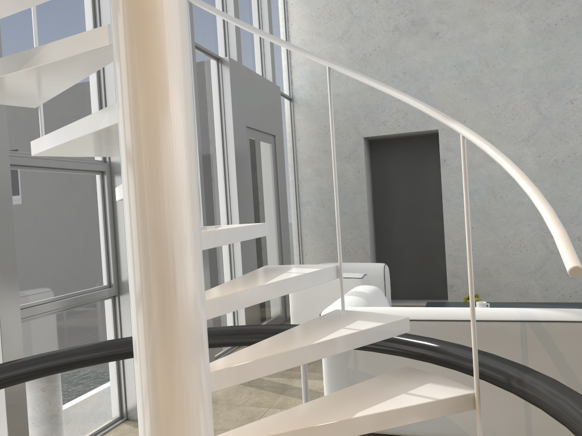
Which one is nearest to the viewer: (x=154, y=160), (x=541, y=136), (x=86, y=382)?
(x=154, y=160)

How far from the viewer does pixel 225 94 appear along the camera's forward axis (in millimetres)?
4668

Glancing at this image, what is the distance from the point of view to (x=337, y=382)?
262cm

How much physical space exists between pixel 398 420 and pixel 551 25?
5.43m

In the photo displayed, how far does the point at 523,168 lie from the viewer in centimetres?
569

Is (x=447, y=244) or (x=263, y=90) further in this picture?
(x=447, y=244)

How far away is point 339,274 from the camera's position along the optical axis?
219 cm

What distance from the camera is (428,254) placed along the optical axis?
640cm

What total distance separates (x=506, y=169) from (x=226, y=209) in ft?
11.4

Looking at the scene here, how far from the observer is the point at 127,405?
3.16 m

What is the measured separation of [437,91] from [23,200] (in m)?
4.81

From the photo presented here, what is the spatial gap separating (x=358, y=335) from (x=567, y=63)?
5071 mm

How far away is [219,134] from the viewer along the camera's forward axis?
4.63 metres

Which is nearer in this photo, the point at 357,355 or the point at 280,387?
the point at 357,355

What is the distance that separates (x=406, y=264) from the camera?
21.3ft

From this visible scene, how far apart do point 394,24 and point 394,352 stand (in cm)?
500

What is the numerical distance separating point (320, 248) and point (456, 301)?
1772mm

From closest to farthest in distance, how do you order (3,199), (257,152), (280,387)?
(3,199) < (280,387) < (257,152)

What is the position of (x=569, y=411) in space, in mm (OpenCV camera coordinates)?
(735, 512, 1331)

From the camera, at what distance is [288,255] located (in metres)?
5.87

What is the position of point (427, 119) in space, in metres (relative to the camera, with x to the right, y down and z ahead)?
(1.63, -1.18, 6.01)

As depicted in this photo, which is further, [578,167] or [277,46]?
[277,46]

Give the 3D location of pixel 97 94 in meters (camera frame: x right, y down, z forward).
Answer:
(-1.20, -0.76, 3.12)
